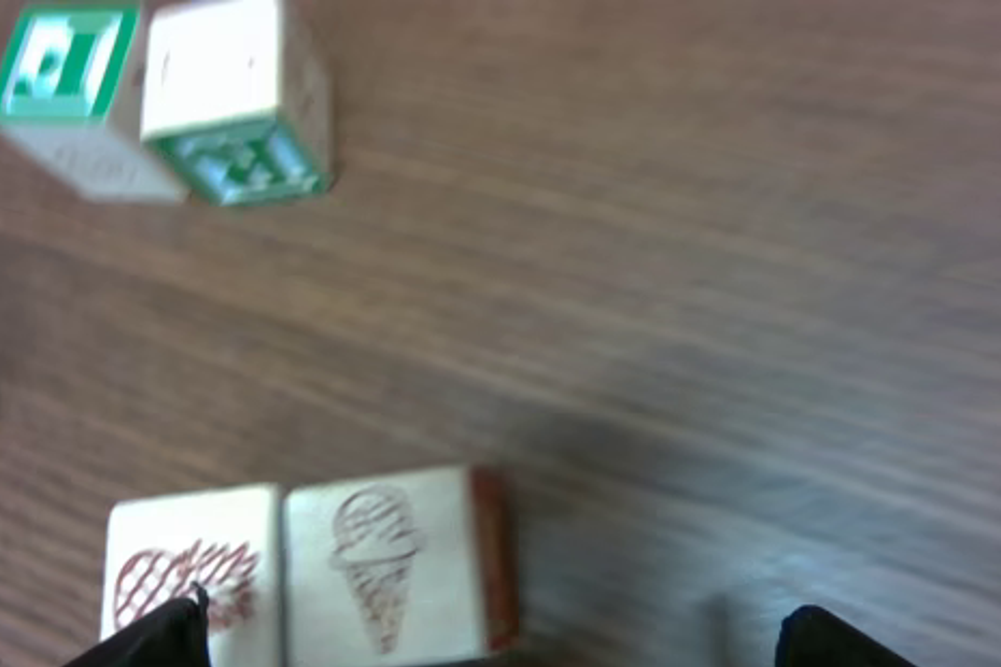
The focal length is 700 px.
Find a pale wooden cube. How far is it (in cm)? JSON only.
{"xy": [401, 584], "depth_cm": 10.7}
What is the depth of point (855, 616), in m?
0.125
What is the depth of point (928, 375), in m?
0.135
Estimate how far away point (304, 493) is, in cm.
11.3
